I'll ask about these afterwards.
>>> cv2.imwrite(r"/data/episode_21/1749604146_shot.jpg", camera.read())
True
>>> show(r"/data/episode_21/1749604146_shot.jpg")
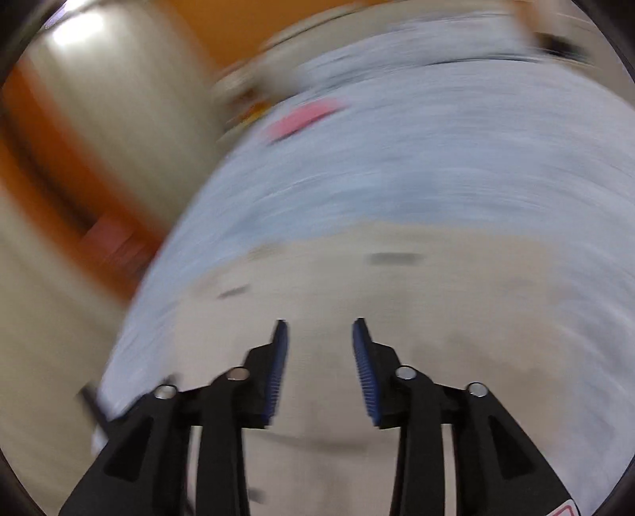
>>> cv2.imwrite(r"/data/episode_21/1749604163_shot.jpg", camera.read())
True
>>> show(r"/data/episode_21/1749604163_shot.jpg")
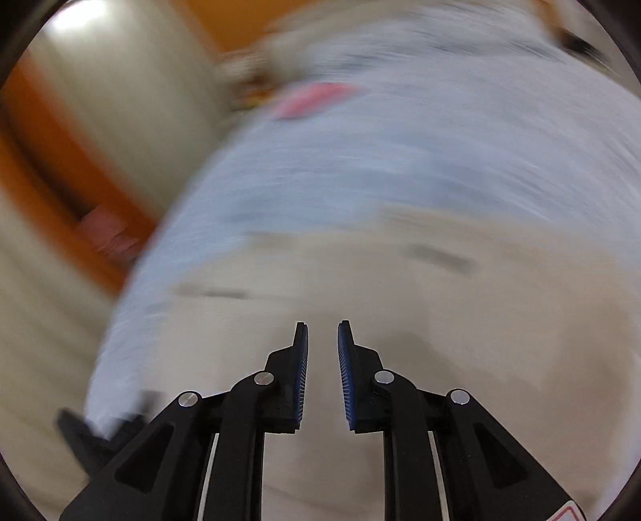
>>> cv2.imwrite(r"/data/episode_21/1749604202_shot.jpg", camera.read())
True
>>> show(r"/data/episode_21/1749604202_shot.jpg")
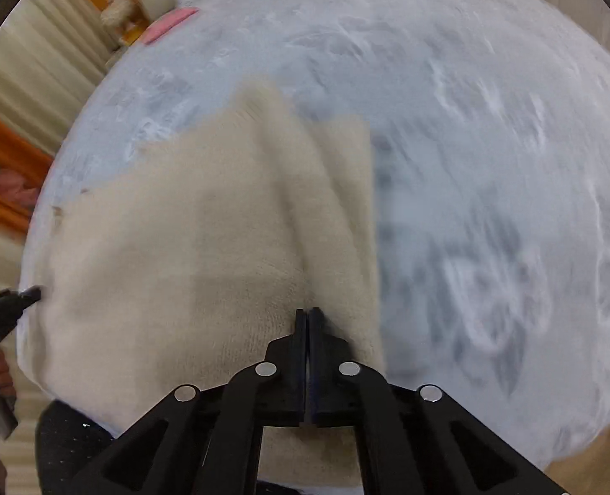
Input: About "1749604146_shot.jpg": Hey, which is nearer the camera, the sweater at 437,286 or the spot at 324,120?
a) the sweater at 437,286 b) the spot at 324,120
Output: a)
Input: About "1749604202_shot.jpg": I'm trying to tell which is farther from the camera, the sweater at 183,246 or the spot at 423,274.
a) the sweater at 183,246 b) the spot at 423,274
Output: a)
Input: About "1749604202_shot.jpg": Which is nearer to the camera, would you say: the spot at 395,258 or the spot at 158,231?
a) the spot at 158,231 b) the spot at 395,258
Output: b)
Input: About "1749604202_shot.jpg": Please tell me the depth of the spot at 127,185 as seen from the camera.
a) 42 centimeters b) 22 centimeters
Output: b)
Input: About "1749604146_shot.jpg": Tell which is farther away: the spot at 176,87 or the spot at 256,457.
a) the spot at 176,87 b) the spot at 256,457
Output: a)
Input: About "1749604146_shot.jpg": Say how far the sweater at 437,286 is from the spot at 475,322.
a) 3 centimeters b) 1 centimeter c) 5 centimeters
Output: c)
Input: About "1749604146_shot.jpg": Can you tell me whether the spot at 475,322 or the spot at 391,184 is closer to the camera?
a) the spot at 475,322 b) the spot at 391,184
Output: a)
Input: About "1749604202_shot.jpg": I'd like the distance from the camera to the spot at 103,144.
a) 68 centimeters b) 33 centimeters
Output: b)
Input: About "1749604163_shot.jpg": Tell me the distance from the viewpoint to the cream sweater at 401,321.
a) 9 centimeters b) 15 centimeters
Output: b)
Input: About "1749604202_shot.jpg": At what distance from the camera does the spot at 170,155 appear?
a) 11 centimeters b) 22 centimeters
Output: b)
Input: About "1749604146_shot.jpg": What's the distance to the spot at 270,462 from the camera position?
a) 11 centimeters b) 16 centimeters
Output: b)
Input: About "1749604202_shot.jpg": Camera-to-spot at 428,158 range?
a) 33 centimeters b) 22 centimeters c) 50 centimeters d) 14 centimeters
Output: d)
